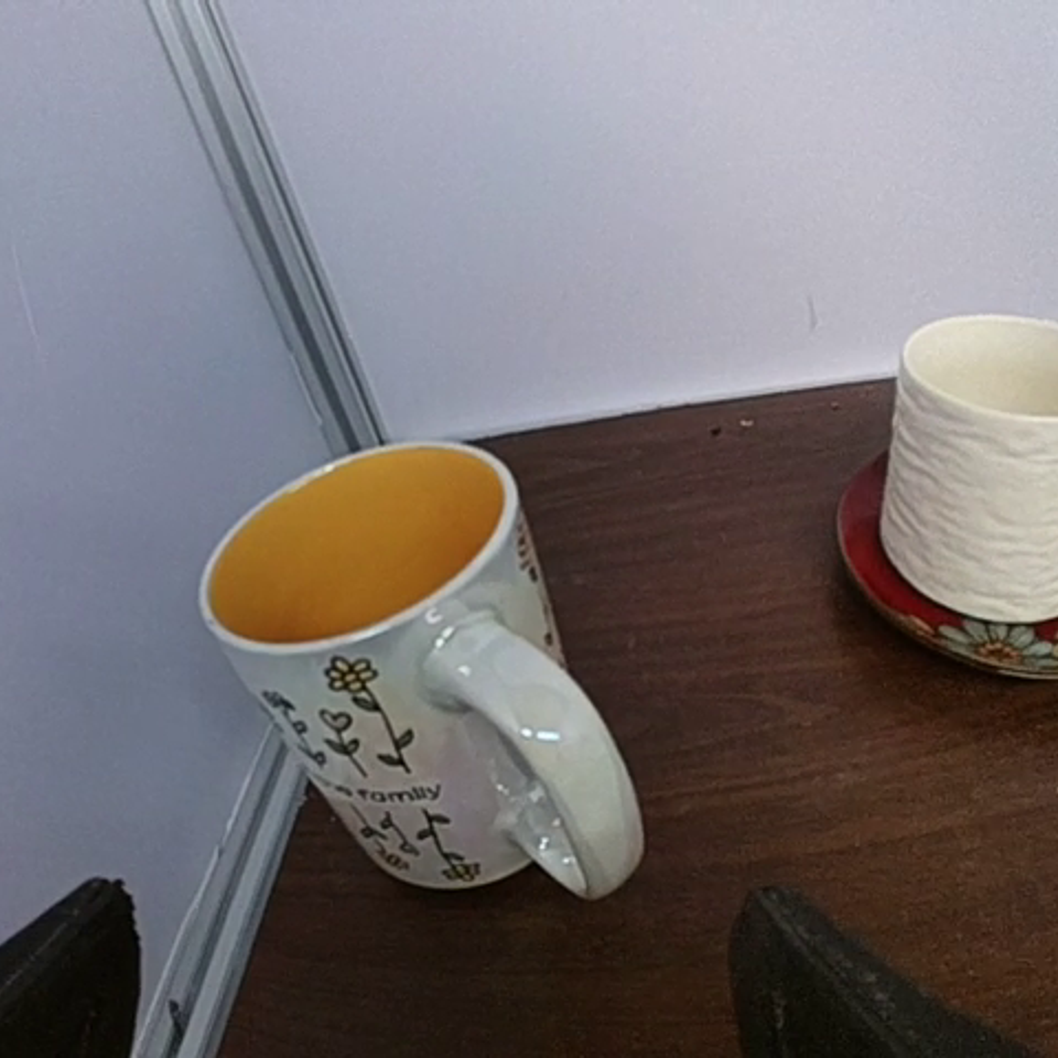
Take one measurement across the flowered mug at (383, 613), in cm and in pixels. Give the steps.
Real size ≈ 13.8 cm
Edge pixels: (327, 467), (488, 882)
Size in pixels = √((488 - 327)² + (882 - 467)²) = 445 px
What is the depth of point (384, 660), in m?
0.160
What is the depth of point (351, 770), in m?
0.185
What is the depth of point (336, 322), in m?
0.472
